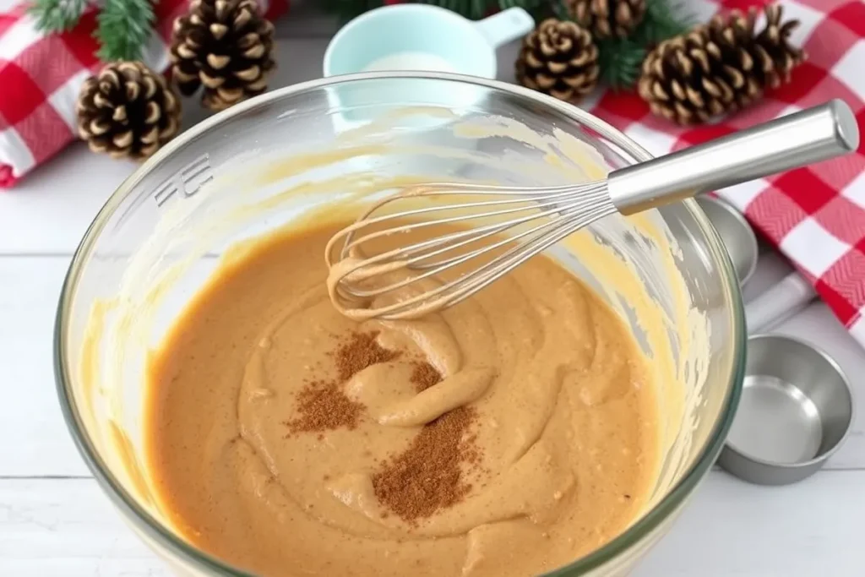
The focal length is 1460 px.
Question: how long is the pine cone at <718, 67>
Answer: Maybe 0.086 m.

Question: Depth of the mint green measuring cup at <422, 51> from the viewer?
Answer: 0.768 m.

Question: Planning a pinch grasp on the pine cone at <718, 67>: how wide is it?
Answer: About 0.044 m.

